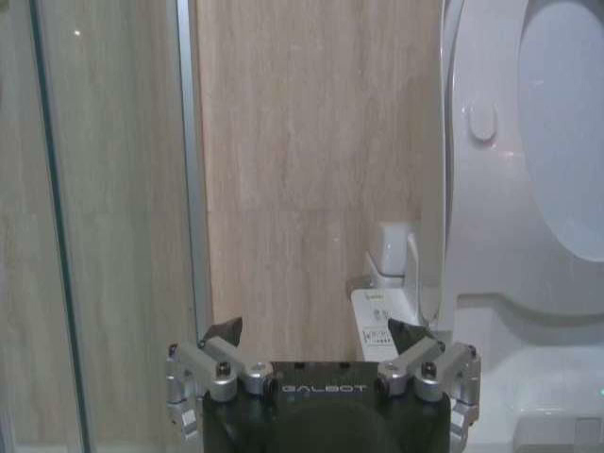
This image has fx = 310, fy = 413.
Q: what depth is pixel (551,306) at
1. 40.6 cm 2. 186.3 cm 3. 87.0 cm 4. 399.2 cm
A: 1.
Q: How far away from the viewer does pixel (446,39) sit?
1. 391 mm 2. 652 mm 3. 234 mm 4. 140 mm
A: 1.
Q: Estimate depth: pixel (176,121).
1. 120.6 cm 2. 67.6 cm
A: 2.
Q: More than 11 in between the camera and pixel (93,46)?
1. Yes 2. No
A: 1.
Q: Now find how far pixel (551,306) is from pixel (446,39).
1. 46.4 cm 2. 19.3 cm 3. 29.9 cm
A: 3.
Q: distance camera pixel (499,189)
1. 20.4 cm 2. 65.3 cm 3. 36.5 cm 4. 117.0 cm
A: 3.
